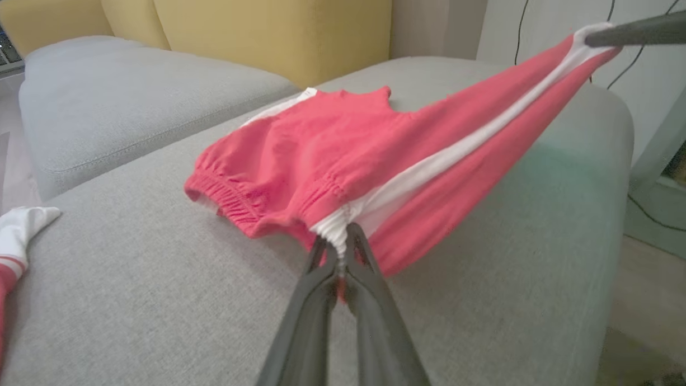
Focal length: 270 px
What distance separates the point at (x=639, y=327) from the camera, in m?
Estimated at 0.477 meters.
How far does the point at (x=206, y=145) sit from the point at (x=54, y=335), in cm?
I get 23.9 centimeters.
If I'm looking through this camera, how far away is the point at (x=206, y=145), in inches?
13.4 inches.
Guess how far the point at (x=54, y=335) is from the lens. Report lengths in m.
That's 0.151 meters.
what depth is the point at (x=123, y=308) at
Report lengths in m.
0.165 meters from the camera.
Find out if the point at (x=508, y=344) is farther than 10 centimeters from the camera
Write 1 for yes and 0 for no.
1
